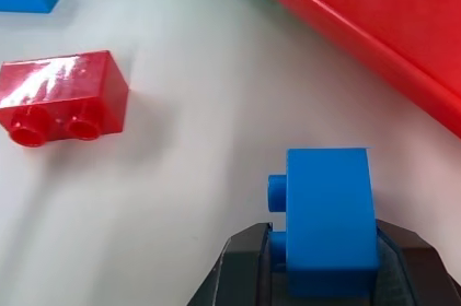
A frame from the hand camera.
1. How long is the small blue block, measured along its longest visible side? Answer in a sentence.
The real-world length of the small blue block comes to approximately 3.1 cm.
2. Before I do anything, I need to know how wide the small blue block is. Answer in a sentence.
The true width of the small blue block is 1.7 cm.
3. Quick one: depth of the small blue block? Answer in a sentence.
From where the picture was taken, the small blue block is about 8.6 cm away.
